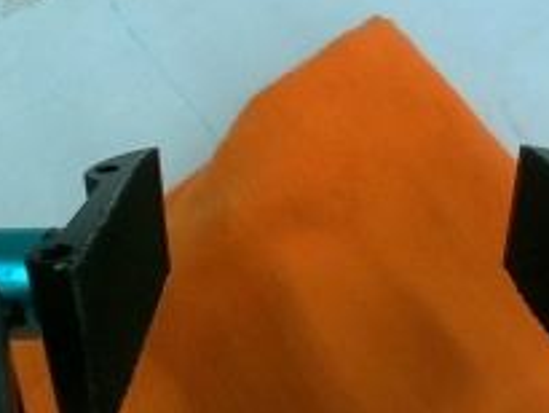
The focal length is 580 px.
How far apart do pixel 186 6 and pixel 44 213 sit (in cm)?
7.5

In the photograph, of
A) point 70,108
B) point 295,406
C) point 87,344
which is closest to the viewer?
point 87,344

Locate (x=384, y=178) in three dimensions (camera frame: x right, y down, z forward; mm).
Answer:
(27, -7, 140)

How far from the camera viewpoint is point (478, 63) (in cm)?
15.8

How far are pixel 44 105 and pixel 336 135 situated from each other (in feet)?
0.279

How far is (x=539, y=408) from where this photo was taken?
0.377ft

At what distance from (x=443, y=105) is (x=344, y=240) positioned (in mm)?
44

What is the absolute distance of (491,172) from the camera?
0.456 feet

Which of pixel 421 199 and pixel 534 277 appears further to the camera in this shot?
pixel 421 199

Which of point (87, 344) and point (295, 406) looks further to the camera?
point (295, 406)

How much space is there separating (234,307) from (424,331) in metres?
0.042

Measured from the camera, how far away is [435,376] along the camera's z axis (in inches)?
4.74

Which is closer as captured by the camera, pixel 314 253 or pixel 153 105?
pixel 314 253

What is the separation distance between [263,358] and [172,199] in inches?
1.90

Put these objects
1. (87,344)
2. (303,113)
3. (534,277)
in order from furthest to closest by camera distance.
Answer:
(303,113)
(534,277)
(87,344)

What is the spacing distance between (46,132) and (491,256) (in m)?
0.121

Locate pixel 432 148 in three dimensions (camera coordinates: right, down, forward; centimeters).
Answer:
(3.9, -1.4, 14.2)

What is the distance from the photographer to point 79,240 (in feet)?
0.260

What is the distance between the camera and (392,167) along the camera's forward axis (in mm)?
141

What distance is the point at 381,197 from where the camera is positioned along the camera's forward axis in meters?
0.138

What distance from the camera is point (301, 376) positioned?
12.3cm

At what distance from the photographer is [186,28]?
17.4 centimetres

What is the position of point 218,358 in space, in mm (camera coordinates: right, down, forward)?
(-12, 33, 128)
